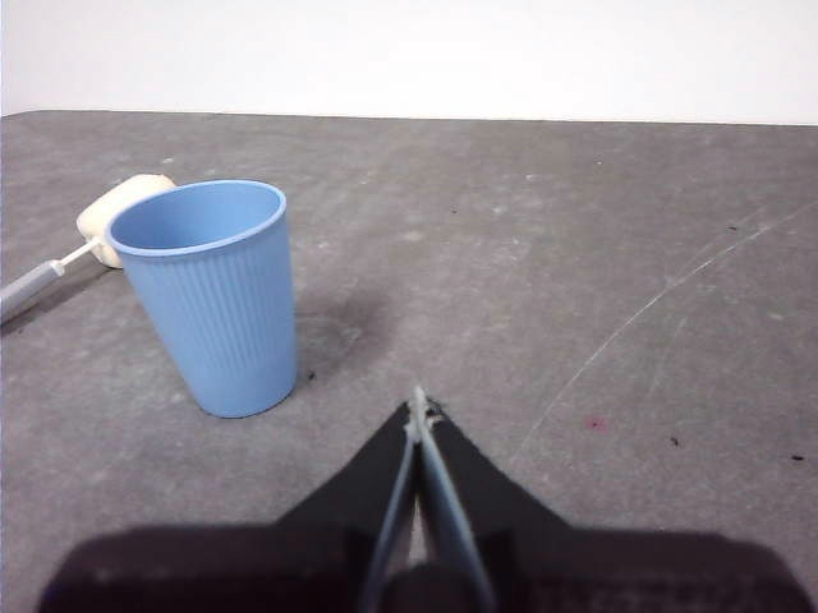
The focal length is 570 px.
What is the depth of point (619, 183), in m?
0.54
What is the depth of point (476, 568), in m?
0.07
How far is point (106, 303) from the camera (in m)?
0.41
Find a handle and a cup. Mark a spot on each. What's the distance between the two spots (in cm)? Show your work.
Handle: pixel (49, 271), depth ≈ 42.6 cm
Cup: pixel (202, 248), depth ≈ 24.6 cm
Gap in the image plane ≈ 18.0 cm
Depth gap = 42.6 − 24.6 = 18.0 cm
Distance = √(gap in the image plane² + depth gap²) = √(18.0² + 18.0²) = 25.5 cm
